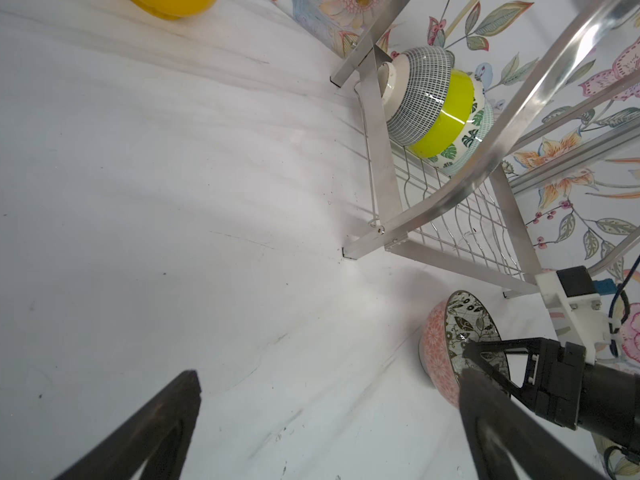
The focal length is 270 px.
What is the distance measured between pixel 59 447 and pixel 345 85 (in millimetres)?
459

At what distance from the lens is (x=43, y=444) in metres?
0.136

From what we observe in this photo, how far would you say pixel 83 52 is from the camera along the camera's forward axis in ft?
0.682

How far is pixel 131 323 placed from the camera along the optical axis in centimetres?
17.0

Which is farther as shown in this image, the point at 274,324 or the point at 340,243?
the point at 340,243

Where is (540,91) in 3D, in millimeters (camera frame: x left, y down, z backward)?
(-139, -87, -162)

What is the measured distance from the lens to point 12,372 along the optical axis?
13.8cm

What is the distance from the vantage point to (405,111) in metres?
0.313

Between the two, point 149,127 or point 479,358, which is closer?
point 149,127

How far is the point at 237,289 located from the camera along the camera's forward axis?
0.700 ft

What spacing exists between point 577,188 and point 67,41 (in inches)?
37.79

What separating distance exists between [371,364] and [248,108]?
0.273 metres

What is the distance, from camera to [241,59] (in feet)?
0.996

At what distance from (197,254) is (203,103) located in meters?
0.140

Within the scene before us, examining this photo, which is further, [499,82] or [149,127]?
[499,82]

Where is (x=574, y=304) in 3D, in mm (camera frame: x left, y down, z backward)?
(-263, 62, -269)

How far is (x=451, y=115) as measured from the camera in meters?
0.321
